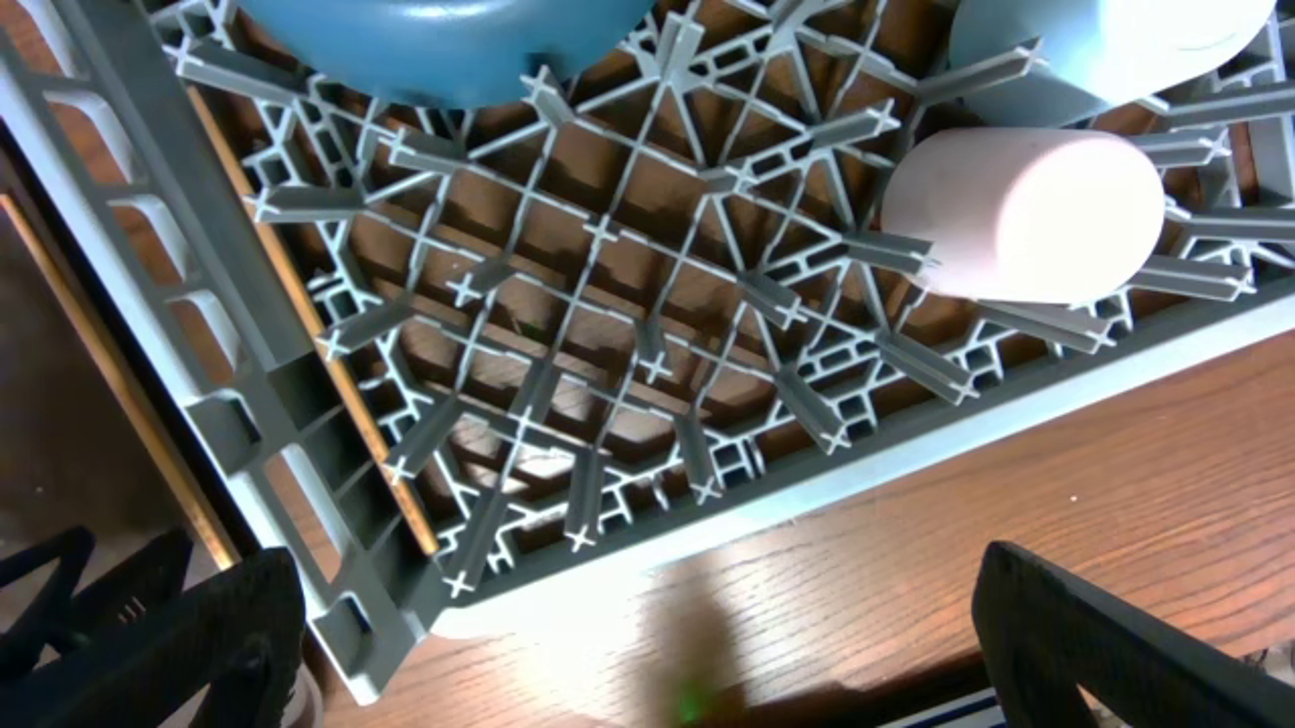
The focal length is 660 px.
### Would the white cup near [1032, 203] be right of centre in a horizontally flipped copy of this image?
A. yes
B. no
B

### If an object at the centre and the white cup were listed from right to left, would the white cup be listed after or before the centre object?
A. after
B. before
B

